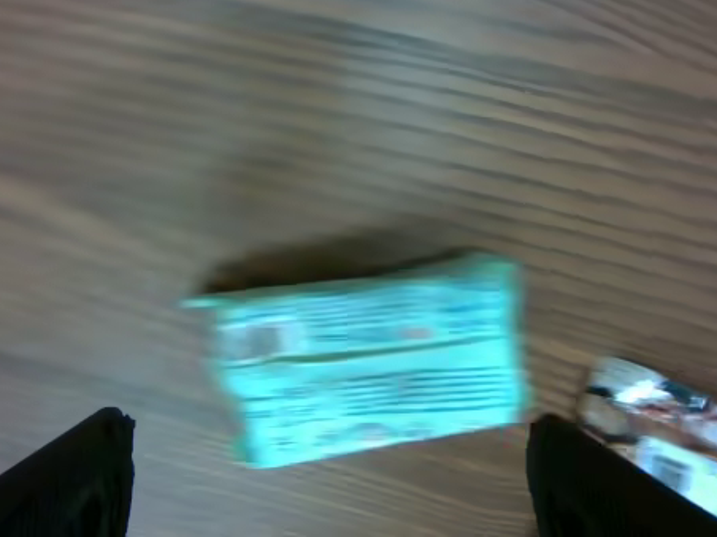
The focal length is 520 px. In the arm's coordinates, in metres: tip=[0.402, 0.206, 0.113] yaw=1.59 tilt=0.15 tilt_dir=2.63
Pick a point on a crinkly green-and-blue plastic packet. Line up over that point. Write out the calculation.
Crinkly green-and-blue plastic packet: at (364, 363)
Where the gripper would land: (321, 251)
Offset right in the image ~ 0.015 m
Offset up in the image ~ -0.035 m
Image right, in the arm's axes = (cos(yaw), sin(yaw)) = (cos(1.59), sin(1.59)) = (-0.019, 1.000)
Image up, in the arm's axes = (-sin(yaw), cos(yaw)) = (-1.000, -0.019)
Move = offset right * image right + offset up * image up = 0.015 * (-0.019, 1.000) + (-0.035) * (-1.000, -0.019) = (0.035, 0.016) m
Goal = tip + move = (0.402, 0.206) + (0.035, 0.016) = (0.437, 0.222) m
Length of the move = sqrt(0.035**2 + 0.016**2) = 0.038 m
Lined up to begin with (within 0.02 m)? 0.038 >= 0.02, so no
